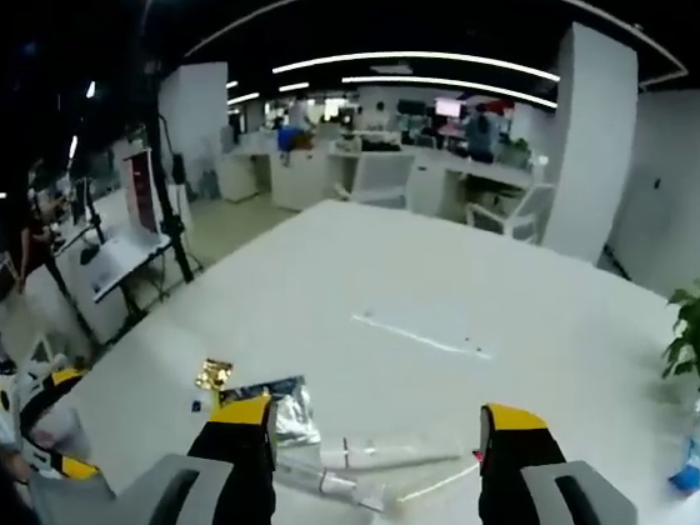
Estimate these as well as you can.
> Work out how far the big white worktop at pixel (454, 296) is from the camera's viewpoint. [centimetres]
56.5 centimeters
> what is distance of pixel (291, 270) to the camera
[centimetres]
66.9 centimeters
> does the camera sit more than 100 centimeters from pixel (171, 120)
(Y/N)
Y
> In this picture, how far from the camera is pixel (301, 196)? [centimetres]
280.1 centimeters
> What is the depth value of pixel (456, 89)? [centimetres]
397.9 centimeters
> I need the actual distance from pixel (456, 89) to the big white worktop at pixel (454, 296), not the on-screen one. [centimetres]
515.2 centimeters
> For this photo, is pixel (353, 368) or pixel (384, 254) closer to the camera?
Pixel (353, 368)
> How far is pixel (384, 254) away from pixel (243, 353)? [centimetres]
45.2 centimeters
